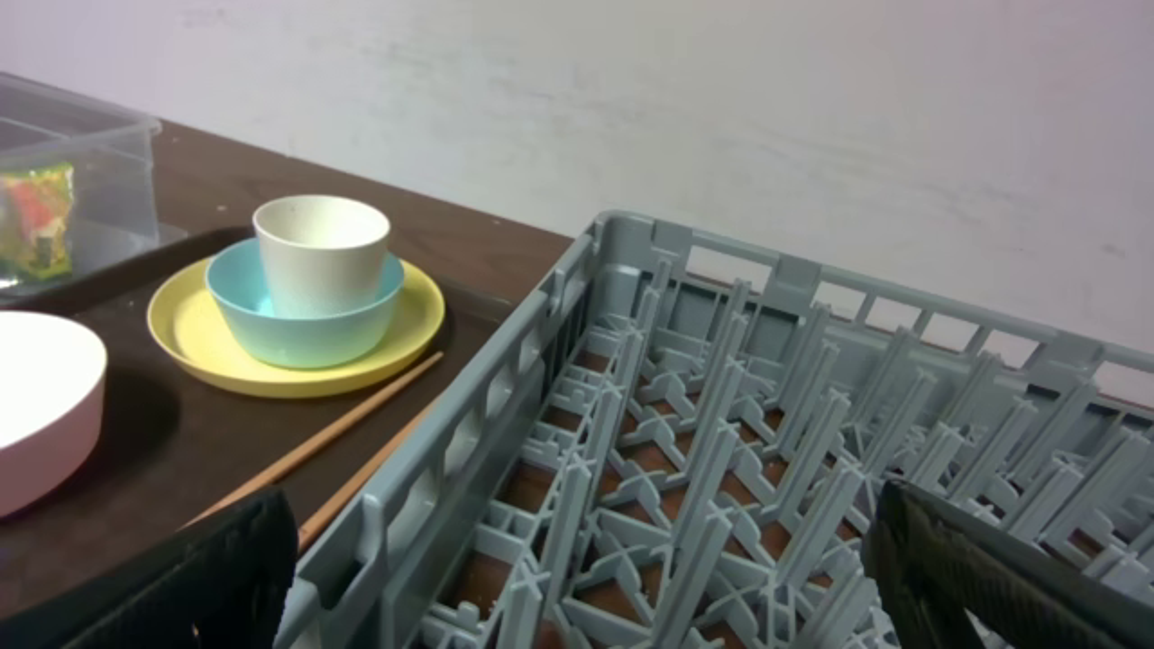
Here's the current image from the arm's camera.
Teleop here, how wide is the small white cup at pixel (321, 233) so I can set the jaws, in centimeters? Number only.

6.7

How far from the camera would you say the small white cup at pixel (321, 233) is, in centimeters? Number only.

37.3

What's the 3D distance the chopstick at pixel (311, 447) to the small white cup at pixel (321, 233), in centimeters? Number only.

14.0

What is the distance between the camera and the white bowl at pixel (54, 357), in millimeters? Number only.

294

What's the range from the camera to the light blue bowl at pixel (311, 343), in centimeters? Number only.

34.8

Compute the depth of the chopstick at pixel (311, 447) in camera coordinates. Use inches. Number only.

12.2

